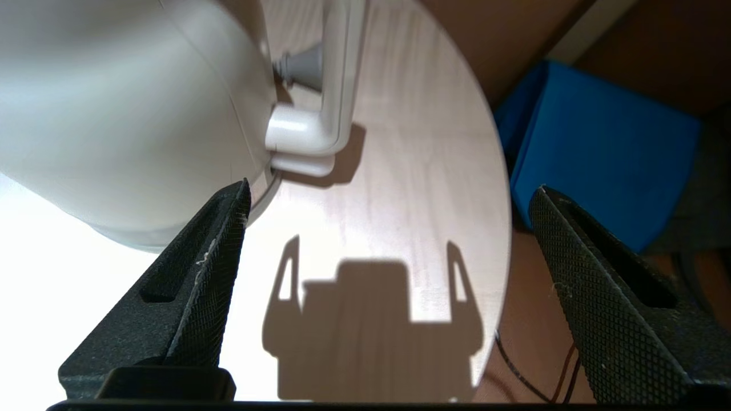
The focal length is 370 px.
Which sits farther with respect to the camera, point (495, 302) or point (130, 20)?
point (495, 302)

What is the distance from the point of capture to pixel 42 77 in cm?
9.7

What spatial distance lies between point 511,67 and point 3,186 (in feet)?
2.215

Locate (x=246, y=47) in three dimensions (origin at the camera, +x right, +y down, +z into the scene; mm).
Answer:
(-49, -65, 147)

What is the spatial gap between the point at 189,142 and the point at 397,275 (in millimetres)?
140

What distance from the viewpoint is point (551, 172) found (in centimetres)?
49.6

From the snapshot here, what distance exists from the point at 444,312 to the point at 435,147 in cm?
11.4

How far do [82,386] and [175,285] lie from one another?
24mm

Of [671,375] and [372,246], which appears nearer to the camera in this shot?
[671,375]

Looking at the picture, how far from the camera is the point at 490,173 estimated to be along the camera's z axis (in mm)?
262

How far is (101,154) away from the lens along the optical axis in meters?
0.126

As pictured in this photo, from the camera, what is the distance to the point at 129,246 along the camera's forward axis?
0.697 ft

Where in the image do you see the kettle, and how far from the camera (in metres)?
[114, 103], 0.113 metres

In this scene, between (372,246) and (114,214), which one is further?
(372,246)

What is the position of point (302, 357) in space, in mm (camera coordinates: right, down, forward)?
(-37, 84, 207)

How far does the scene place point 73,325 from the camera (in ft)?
0.649

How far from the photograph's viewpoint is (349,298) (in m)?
0.221

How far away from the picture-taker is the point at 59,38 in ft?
0.300
